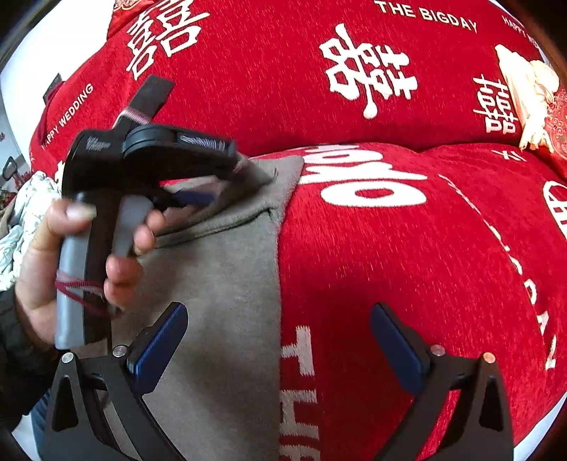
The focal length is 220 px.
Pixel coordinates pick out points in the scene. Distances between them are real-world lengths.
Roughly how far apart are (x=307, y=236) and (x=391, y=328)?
4.73 inches

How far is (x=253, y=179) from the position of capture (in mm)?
217

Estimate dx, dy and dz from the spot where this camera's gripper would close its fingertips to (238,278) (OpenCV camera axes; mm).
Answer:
(-32, -8, 38)

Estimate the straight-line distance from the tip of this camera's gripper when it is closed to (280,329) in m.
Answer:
0.019

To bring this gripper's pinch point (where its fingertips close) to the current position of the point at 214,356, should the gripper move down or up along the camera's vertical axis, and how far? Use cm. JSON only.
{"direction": "down", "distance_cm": 4.0}

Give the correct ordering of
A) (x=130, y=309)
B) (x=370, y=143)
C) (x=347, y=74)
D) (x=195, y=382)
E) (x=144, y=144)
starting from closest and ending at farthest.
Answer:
(x=144, y=144)
(x=195, y=382)
(x=130, y=309)
(x=347, y=74)
(x=370, y=143)

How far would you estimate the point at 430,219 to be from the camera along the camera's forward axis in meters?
0.175

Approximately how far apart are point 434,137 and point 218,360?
1.659 ft

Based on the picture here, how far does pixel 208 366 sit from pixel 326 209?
17.6 cm

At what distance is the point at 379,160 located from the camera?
0.291m

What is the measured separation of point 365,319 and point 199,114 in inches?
16.91

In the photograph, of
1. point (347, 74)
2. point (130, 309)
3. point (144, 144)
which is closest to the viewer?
point (144, 144)

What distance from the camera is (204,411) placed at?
0.103 metres

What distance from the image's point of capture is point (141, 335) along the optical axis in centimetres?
7.5

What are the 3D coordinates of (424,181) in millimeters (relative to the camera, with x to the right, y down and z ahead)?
(192, -80, 232)

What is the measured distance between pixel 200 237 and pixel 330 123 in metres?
0.304

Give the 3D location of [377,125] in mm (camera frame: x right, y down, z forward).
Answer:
(185, -217, 333)

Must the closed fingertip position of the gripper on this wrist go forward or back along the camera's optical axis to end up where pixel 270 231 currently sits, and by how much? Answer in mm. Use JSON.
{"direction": "forward", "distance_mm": 52}

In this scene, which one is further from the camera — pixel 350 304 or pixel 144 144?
pixel 350 304

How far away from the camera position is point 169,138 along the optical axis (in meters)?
0.106

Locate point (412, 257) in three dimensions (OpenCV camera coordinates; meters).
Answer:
(0.106, 0.012, 0.149)

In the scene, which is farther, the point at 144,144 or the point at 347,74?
the point at 347,74

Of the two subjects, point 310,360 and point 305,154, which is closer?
point 310,360

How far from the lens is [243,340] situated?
0.131 meters

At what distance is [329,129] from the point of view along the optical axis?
359 mm

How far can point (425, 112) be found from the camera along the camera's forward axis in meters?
0.295

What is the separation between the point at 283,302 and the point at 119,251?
0.379 ft
